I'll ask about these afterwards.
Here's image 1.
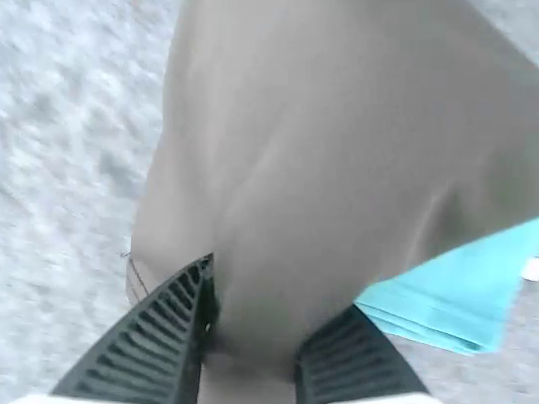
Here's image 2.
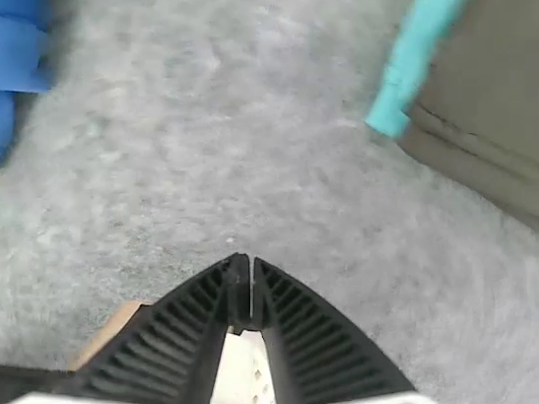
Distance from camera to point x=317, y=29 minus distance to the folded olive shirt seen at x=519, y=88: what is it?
Looks like 35 millimeters.
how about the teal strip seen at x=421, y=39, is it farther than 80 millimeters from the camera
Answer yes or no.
Yes
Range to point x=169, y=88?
Depth: 200 millimeters.
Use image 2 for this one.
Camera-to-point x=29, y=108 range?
204 millimeters from the camera.
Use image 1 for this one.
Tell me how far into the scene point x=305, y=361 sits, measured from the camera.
About 104 millimeters.
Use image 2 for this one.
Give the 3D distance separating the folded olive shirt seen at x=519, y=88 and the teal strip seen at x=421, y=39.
About 43 millimeters.
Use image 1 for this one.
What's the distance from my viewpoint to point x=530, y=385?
Somewhere near 306 millimeters.
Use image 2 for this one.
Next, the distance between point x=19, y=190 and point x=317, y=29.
Looks like 160 millimeters.
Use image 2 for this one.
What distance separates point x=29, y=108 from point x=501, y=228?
That's roughly 234 millimeters.
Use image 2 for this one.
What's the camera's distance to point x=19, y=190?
It's about 219 millimeters away.
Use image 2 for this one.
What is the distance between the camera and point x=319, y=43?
It's about 192 millimeters away.
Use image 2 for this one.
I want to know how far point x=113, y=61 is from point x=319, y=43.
It comes to 90 millimeters.
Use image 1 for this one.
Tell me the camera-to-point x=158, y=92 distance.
Roughly 250 millimeters.
